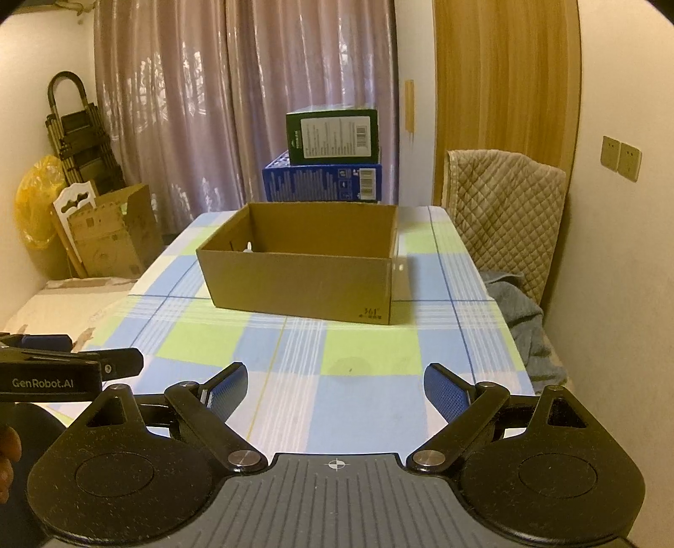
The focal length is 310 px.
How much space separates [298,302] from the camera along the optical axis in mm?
531

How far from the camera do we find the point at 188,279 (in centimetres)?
67.8

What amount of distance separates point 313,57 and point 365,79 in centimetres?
29.9

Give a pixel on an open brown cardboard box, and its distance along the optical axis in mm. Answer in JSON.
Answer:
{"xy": [299, 282], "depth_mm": 502}

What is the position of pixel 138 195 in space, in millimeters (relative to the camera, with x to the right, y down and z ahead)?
(-910, -443, 1204)

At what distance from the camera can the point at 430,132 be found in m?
0.853

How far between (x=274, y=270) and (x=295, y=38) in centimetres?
148.0

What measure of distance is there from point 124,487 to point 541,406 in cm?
9.8

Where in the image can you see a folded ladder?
(80, 130)

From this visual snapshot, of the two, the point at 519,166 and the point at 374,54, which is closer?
the point at 519,166

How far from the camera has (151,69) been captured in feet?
4.212

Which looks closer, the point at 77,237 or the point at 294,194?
the point at 294,194

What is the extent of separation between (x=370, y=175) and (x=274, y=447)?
579 mm

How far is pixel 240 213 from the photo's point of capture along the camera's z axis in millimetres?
645

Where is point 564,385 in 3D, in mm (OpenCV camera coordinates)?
(650, 266, 698)

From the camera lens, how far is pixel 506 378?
403 millimetres

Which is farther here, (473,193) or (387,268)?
(473,193)

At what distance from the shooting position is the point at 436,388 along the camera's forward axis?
0.121 meters

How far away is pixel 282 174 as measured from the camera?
0.700 metres

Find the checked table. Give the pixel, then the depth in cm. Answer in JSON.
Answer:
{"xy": [371, 358], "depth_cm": 46.5}
